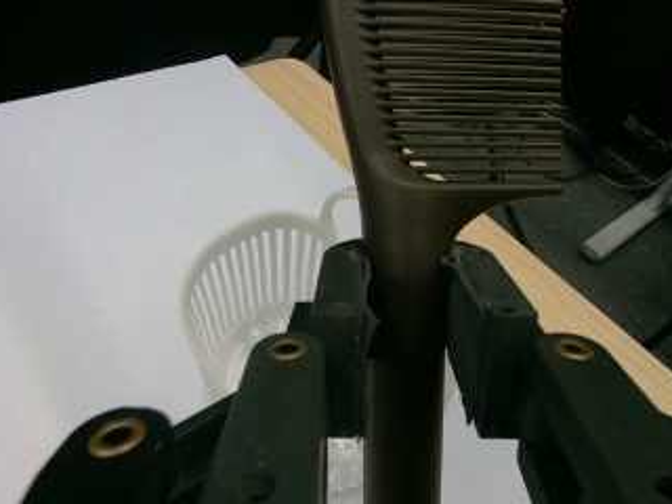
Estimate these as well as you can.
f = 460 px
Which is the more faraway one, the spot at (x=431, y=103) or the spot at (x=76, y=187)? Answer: spot at (x=76, y=187)
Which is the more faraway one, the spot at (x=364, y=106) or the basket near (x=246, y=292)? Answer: basket near (x=246, y=292)
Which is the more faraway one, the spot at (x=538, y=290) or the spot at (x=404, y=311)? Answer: spot at (x=538, y=290)
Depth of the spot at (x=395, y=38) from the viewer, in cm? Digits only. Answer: 9.1
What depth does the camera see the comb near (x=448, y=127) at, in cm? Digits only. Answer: 9.1
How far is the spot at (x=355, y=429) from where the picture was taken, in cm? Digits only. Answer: 7.7
